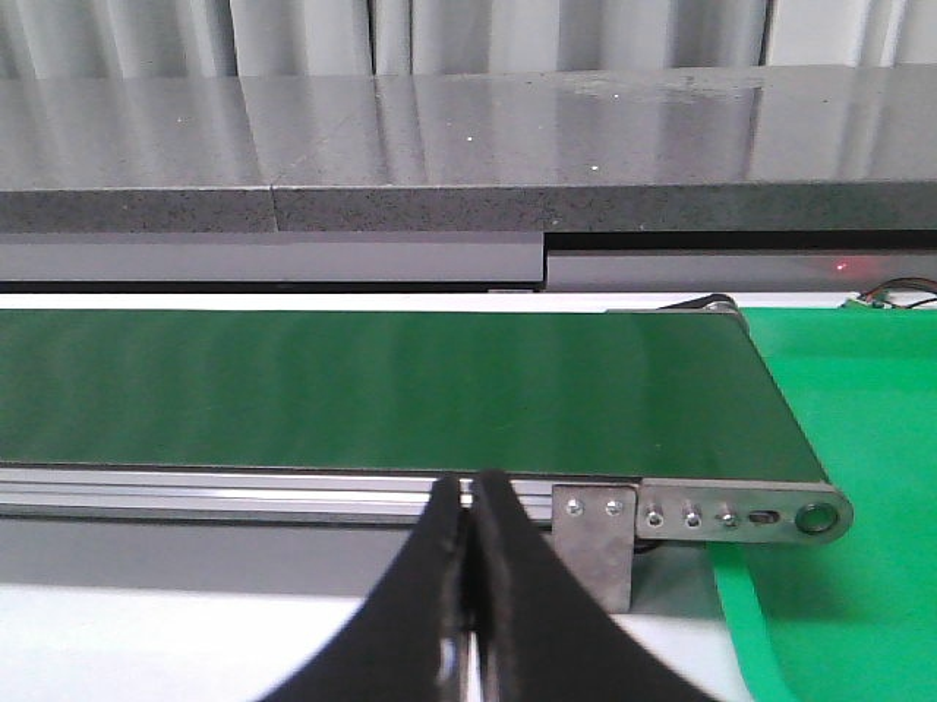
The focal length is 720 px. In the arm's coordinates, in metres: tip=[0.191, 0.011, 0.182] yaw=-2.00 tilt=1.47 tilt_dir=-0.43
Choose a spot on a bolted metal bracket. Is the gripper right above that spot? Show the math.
Bolted metal bracket: pixel (593, 515)
Going straight down, the gripper lands: below the image
Offset right in the image ≈ 0.047 m
Offset up in the image ≈ 0.140 m
Image right, in the arm's axes = (cos(yaw), sin(yaw)) = (cos(-2.00), sin(-2.00)) = (-0.416, -0.909)
Image up, in the arm's axes = (-sin(yaw), cos(yaw)) = (0.909, -0.416)
Move = offset right * image right + offset up * image up = 0.047 * (-0.416, -0.909) + 0.140 * (0.909, -0.416) = (0.108, -0.101) m
Target = tip + move = (0.191, 0.011) + (0.108, -0.101) = (0.299, -0.090) m
Length of the move = sqrt(0.108^2 + (-0.101)^2) = 0.148 m
Lined up (within 0.02 m)? 0.148 >= 0.02, so no
